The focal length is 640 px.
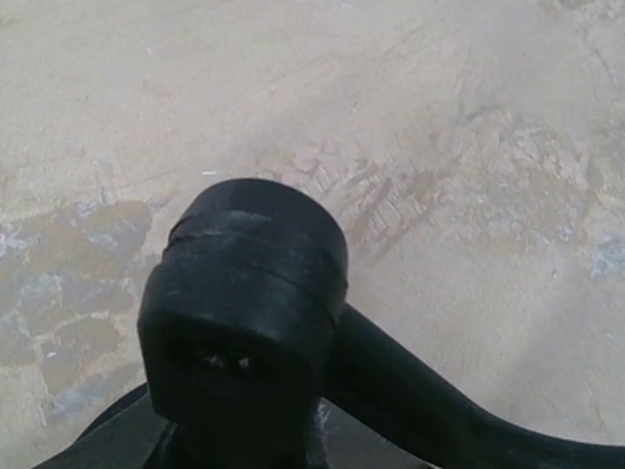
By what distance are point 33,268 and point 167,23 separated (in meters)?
0.15

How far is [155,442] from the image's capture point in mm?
90

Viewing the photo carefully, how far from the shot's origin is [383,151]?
296 millimetres

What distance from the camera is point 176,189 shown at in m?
0.26

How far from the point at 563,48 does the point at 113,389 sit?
12.44 inches

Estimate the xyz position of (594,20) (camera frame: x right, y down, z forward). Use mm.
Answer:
(175, -133, 406)

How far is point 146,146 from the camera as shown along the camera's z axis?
0.27m

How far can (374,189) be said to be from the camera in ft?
0.92

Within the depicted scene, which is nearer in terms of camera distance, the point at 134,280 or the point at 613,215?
the point at 134,280

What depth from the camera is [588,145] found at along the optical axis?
33.1cm

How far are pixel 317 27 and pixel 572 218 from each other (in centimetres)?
16.1

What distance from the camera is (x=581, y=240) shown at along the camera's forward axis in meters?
0.29

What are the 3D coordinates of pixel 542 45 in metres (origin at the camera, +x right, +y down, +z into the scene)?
(0.133, -0.109, 0.377)

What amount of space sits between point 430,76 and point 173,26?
0.439 ft

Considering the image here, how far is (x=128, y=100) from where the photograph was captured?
0.921 ft

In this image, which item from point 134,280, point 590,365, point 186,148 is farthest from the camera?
point 186,148

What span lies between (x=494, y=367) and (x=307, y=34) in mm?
194

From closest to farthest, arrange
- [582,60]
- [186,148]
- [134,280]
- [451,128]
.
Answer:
[134,280]
[186,148]
[451,128]
[582,60]

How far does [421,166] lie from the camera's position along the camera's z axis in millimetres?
296

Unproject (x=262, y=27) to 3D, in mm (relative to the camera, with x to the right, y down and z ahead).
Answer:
(-26, -106, 331)

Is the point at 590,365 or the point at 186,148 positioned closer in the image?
the point at 590,365

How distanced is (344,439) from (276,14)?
0.29 m

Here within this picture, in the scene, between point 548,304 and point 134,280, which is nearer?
point 134,280
